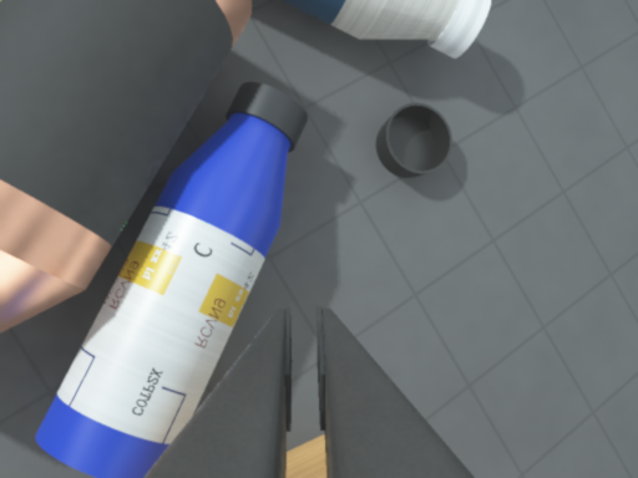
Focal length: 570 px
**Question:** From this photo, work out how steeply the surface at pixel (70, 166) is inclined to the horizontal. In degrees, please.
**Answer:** 30

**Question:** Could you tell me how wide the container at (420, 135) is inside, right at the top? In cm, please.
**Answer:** 3.0

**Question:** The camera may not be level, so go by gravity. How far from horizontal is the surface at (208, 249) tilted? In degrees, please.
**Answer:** 3

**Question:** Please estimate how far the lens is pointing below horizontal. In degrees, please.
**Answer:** 73

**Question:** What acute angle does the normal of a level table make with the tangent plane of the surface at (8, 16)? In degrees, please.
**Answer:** 52

